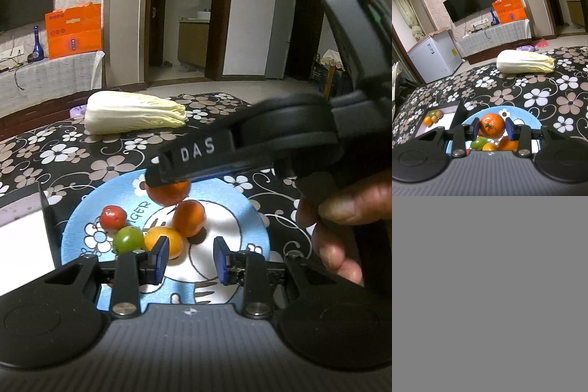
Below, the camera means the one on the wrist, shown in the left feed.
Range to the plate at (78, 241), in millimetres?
~203 millimetres

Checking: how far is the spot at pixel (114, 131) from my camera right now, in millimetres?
~399 millimetres

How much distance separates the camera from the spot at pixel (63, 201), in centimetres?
~27.0 centimetres

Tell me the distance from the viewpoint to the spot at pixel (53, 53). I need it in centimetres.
~111.6 centimetres

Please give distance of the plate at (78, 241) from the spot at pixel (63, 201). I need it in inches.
~3.9 inches

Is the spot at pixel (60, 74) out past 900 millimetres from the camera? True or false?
true

